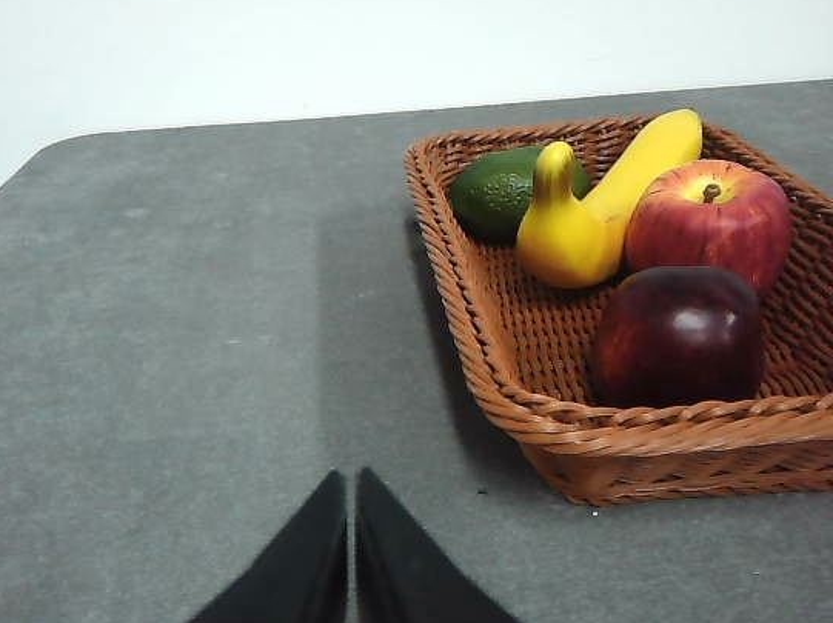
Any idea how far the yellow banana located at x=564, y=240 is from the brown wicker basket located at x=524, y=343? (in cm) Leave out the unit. 5.3
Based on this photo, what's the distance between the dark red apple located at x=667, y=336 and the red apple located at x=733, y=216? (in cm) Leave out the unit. 8.9
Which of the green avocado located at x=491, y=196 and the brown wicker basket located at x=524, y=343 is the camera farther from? green avocado
